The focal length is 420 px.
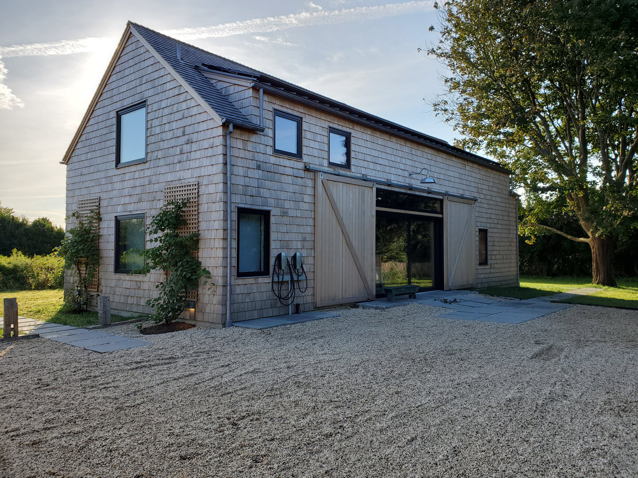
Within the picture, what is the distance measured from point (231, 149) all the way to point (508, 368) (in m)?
5.64

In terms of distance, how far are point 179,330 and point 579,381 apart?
6.12m

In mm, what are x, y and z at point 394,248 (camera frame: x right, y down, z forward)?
(2092, 274, 11750)

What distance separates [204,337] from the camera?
22.2 ft

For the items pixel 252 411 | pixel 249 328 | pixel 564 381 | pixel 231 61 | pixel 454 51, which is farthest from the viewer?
pixel 454 51

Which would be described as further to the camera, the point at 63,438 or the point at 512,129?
the point at 512,129

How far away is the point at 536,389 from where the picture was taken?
14.1 feet

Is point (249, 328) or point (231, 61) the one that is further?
point (231, 61)

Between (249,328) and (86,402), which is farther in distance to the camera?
(249,328)

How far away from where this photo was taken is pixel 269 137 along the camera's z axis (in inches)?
333

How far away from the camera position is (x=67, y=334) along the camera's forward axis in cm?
714

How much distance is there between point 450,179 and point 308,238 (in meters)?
6.80

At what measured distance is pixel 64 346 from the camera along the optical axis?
246 inches

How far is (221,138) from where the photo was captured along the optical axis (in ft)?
24.8

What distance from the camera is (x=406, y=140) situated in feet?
40.2

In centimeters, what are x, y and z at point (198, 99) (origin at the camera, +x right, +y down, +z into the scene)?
(-226, -262, 793)

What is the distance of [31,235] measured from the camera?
31797mm

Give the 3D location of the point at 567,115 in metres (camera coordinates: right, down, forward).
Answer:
(9.62, -4.80, 16.36)

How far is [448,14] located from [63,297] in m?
16.6

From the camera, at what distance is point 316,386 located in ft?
14.3

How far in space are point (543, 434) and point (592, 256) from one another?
2074cm

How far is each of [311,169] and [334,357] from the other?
487 centimetres

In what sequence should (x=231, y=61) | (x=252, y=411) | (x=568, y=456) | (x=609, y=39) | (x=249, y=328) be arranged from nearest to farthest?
1. (x=568, y=456)
2. (x=252, y=411)
3. (x=249, y=328)
4. (x=609, y=39)
5. (x=231, y=61)
